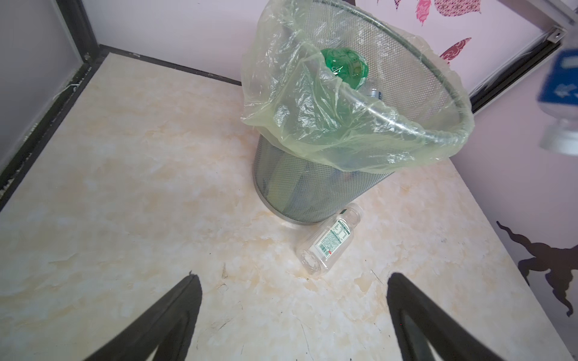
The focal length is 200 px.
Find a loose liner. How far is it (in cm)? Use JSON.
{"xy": [312, 125], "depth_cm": 17.5}
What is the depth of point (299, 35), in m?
0.18
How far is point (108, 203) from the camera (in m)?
0.31
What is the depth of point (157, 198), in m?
0.34
